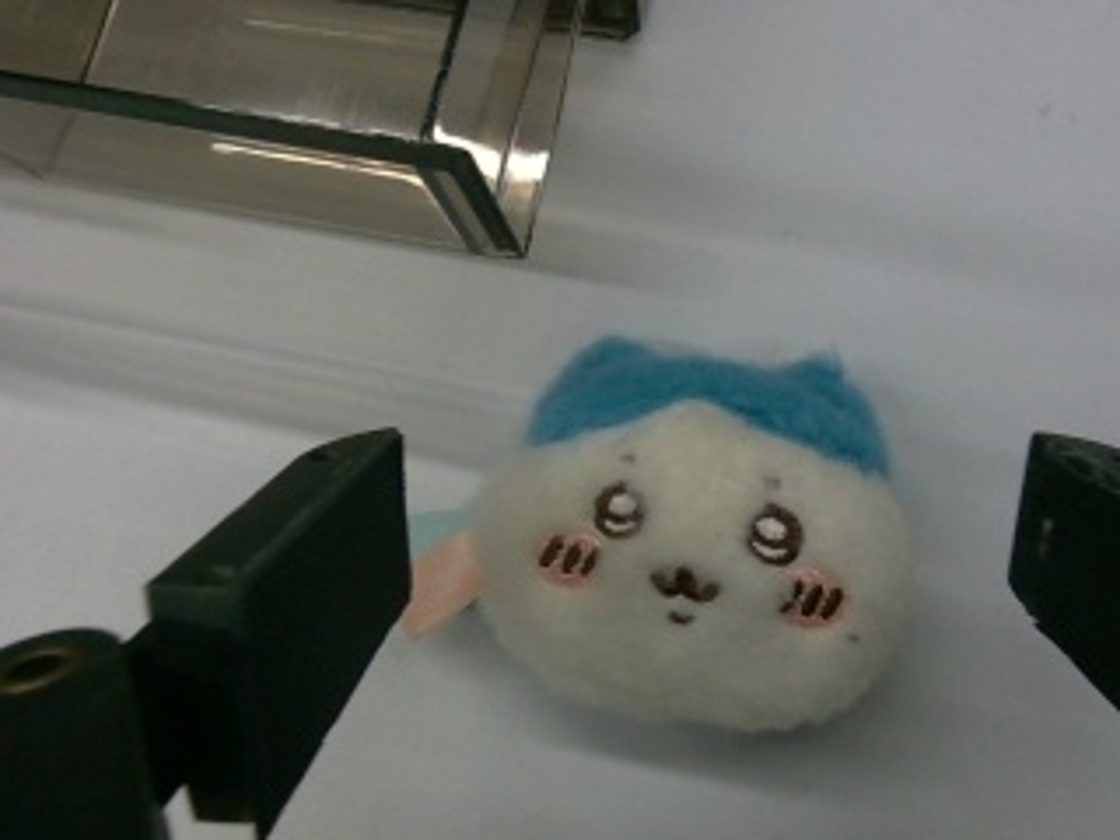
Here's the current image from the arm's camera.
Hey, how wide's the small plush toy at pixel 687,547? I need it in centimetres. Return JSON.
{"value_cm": 6.0}
